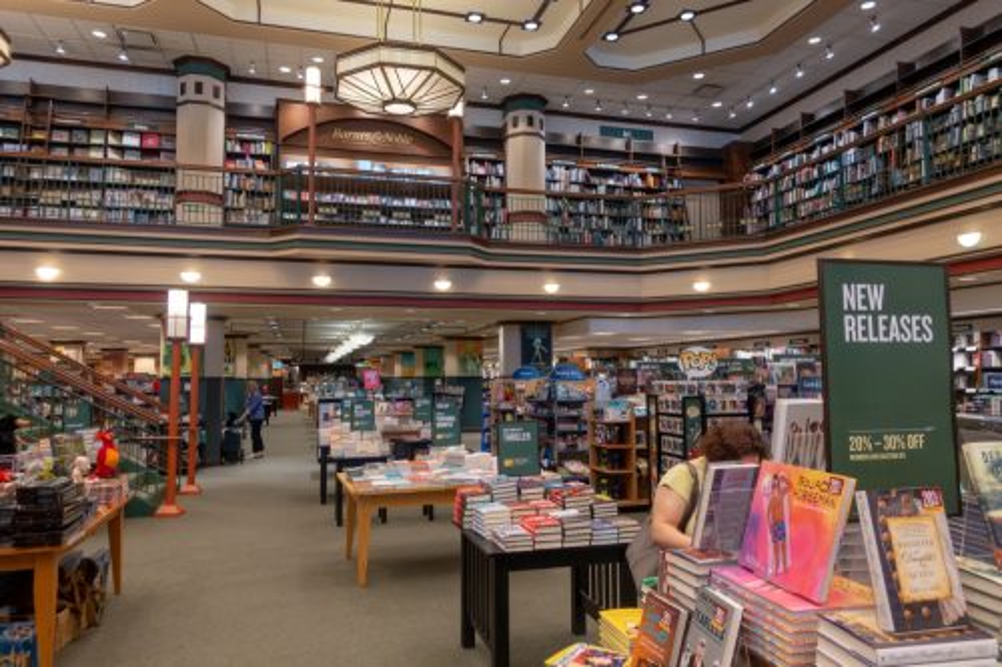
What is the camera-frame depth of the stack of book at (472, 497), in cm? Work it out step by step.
Edges: (452, 521), (488, 487)
True size across the line of sight ≈ 29.9 cm
Size in the image = √((488 - 452)² + (521 - 487)²) = 50 px
Focal length ≈ 710 px
Distance = focal length × true size / size in the image = 710 × 29.9 / 50 = 424.6 cm
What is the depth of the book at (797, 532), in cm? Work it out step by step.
Edges: (810, 468), (780, 588)
True size across the line of sight ≈ 26.8 cm
Size in the image = √((810 - 780)² + (588 - 468)²) = 124 px
Distance = focal length × true size / size in the image = 710 × 26.8 / 124 = 153.5 cm
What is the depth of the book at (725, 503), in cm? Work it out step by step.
Edges: (734, 462), (712, 555)
True size across the line of sight ≈ 24.5 cm
Size in the image = √((734 - 712)² + (555 - 462)²) = 96 px
Distance = focal length × true size / size in the image = 710 × 24.5 / 96 = 181.2 cm
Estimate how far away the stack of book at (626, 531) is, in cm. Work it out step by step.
Edges: (613, 522), (640, 522)
True size across the line of sight ≈ 15.2 cm
Size in the image = 640 - 613 = 27 px
Distance = focal length × true size / size in the image = 710 × 15.2 / 27 = 399.7 cm
